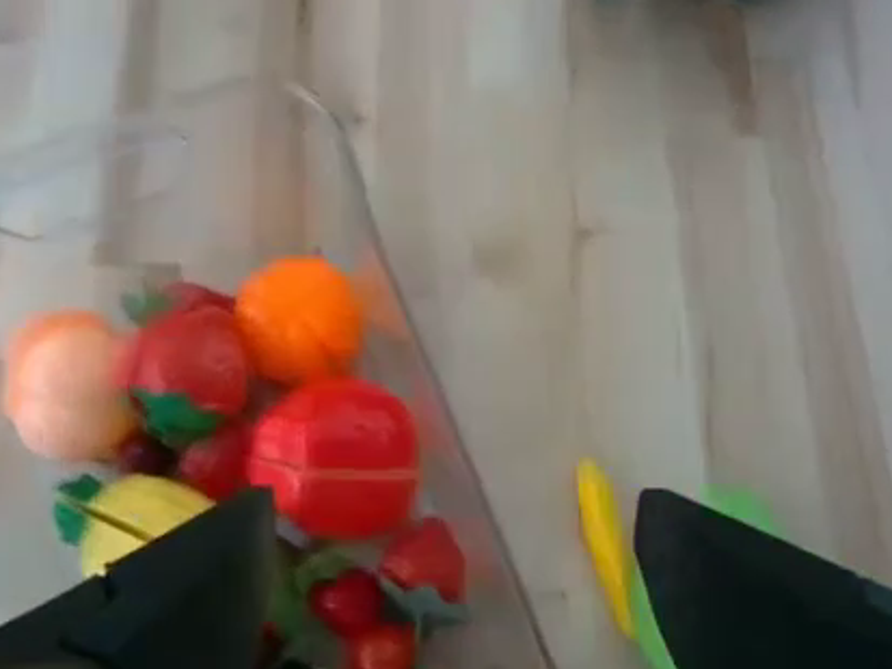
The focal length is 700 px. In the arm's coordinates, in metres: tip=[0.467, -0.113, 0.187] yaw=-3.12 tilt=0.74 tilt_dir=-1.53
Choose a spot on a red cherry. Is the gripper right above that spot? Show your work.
Red cherry: at (348, 596)
Spot straight below the gripper: (435, 605)
Error right in the image ≈ -0.029 m
Error up in the image ≈ 0.003 m
Image right, in the arm's axes = (cos(yaw), sin(yaw)) = (cos(-3.12), sin(-3.12)) = (-1.000, -0.022)
Image up, in the arm's axes = (-sin(yaw), cos(yaw)) = (0.022, -1.000)
Move = error right × image right + error up × image up = -0.029 × (-1.000, -0.022) + 0.003 × (0.022, -1.000) = (0.029, -0.002) m
Goal = tip + move = (0.467, -0.113) + (0.029, -0.002) = (0.496, -0.115) m
Distance to move = √(0.029² + (-0.002)²) = 0.029 m
Lined up (within 0.02 m)? 0.029 ≥ 0.02, so no
